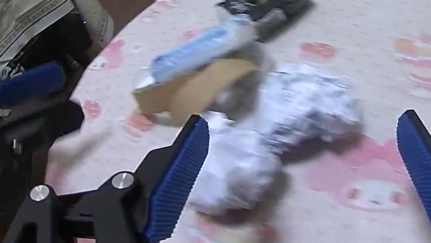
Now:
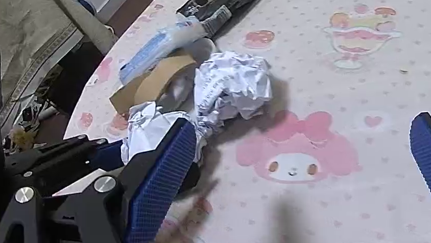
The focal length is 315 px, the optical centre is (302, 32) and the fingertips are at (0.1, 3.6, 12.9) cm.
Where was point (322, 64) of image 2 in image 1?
[395, 90]
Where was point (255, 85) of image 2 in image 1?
[343, 107]
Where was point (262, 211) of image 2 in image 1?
[345, 240]
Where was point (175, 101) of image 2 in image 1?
[221, 107]
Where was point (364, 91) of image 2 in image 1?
out of view
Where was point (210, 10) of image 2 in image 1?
[261, 12]
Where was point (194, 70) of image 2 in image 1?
[258, 78]
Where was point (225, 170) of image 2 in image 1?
[295, 194]
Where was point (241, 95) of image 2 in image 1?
[335, 118]
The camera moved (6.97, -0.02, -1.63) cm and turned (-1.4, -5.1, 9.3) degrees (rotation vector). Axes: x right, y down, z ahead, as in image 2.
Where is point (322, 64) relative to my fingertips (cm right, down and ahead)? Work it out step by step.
Match in image 1: (395, 90)
Lens distortion: small
Without the rotation = (395, 90) rotated by (1.4, 5.1, -9.3) degrees = (434, 65)
Shift in x = 434 - 322 = 112 px
Pixels from centre = 434 - 302 = 132 px
Depth = (focal length × move right - pixels from centre × move ahead) / shift = (315 × 6.97 - 132 × (-1.63)) / 112 = (2195.55 - (-215.16)) / 112 = 2410.71 / 112 = 21.5 cm
Right of the camera = (x - centre x) × depth / focal length = (322 - 302) × 21.5 / 315 = 1.4 cm
Down from the camera = (y - centre y) × depth / focal length = (64 - 32) × 21.5 / 315 = 2.2 cm
From the fingertips = (right, down, depth) - fingertips = (1.4, 2.2, 21.5) - (0.1, 3.6, 12.9) = (1.3, -1.4, 8.6) cm
Between the fingers? no
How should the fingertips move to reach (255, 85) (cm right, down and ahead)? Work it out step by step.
Match in image 1: (343, 107)
Lens distortion: small
Without the rotation = (343, 107) rotated by (1.4, 5.1, -9.3) degrees = (383, 90)
Shift in x = 383 - 255 = 128 px
Pixels from centre = 383 - 302 = 81 px
Depth = (focal length × move right - pixels from centre × move ahead) / shift = (315 × 6.97 - 81 × (-1.63)) / 128 = (2195.55 - (-132.03)) / 128 = 2327.58 / 128 = 18.2 cm
Right of the camera = (x - centre x) × depth / focal length = (255 - 302) × 18.2 / 315 = -2.7 cm
Down from the camera = (y - centre y) × depth / focal length = (85 - 32) × 18.2 / 315 = 3.1 cm
From the fingertips = (right, down, depth) - fingertips = (-2.7, 3.1, 18.2) - (0.1, 3.6, 12.9) = (-2.8, -0.5, 5.3) cm
Between the fingers? no
